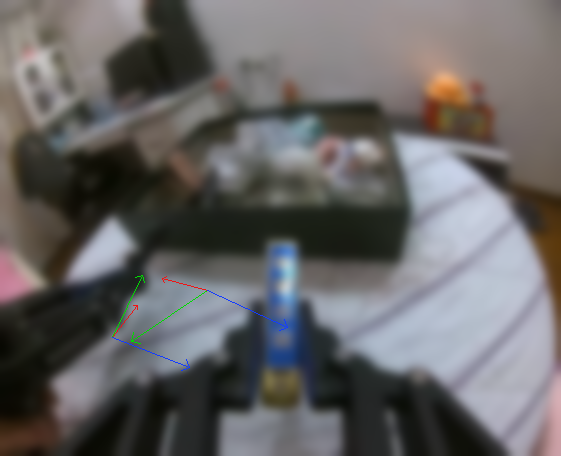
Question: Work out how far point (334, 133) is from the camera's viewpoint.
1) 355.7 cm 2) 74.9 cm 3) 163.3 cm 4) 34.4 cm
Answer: 4) 34.4 cm

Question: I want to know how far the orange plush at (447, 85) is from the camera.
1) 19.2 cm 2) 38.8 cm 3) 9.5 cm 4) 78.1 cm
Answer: 4) 78.1 cm

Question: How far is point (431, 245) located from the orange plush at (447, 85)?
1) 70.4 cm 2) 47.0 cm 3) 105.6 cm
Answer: 3) 105.6 cm

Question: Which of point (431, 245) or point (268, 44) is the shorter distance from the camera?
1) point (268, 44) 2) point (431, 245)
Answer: 2) point (431, 245)

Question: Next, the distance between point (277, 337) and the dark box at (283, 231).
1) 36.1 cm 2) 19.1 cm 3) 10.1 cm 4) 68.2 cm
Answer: 3) 10.1 cm

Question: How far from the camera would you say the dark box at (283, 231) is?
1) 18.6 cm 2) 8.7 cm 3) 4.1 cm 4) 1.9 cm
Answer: 1) 18.6 cm

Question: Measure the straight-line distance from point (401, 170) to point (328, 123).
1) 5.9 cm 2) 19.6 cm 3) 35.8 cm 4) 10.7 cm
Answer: 2) 19.6 cm

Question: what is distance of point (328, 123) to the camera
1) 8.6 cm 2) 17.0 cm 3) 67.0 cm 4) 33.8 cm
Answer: 4) 33.8 cm

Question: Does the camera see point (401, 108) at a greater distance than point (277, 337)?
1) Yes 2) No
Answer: 1) Yes

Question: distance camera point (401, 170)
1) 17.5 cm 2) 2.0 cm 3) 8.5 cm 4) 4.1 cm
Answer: 1) 17.5 cm

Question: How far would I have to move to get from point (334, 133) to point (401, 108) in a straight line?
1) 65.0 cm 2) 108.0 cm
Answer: 2) 108.0 cm

